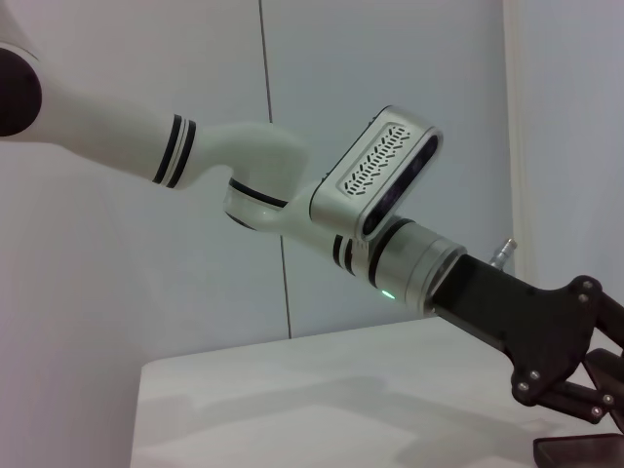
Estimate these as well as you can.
Give an estimate of the distance between pixel 62,371 and pixel 333,26. Use m. Number only.
Answer:
0.568
Please tell me whether pixel 333,26 or pixel 270,417 is farther from the camera.
Answer:
pixel 333,26
Depth of pixel 62,371 from the viewer? Use m. Number only.
Answer:
0.765
Which is more close to camera, pixel 207,18 or pixel 400,265?
Answer:
pixel 400,265
Tell me the distance between the camera and pixel 464,117. Use m. Number only.
Answer:
0.858
